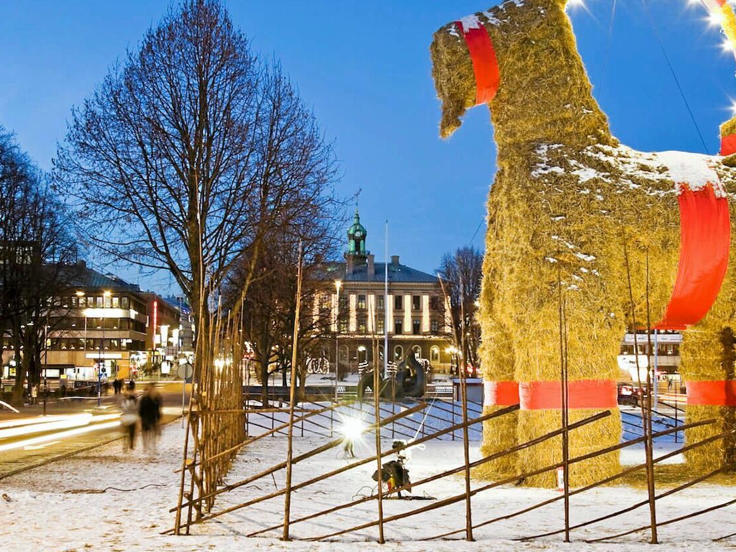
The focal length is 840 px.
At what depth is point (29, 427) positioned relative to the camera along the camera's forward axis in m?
26.1

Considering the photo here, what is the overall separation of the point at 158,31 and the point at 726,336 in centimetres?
1330

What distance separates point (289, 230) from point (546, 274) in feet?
36.0

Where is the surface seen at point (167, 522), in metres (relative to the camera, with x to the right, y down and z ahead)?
(-2.19, 2.68, 9.09)

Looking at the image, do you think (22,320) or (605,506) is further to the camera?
(22,320)

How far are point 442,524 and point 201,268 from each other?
191 inches

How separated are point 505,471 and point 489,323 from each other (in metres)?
2.14

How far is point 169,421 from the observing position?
30.0 meters

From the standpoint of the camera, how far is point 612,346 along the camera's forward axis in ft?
33.3

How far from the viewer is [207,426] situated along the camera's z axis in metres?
10.0

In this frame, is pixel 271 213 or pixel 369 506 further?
pixel 271 213

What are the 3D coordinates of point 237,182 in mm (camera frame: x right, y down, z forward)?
(-2983, -2140, 19104)

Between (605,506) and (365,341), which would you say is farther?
(365,341)

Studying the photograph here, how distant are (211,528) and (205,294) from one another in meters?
3.54

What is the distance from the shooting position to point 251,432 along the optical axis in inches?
961

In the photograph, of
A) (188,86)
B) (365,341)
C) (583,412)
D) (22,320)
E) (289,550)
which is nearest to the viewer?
(289,550)

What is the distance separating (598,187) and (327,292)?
3778 centimetres

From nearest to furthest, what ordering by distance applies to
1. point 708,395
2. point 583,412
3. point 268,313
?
point 583,412 < point 708,395 < point 268,313

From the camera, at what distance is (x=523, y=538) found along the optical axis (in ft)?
26.8

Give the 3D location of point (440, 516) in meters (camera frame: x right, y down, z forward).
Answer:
(0.82, 2.74, 9.55)

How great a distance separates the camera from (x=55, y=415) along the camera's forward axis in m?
32.8

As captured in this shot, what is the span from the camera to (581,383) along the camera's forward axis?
996 centimetres

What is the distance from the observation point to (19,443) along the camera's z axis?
19999 millimetres
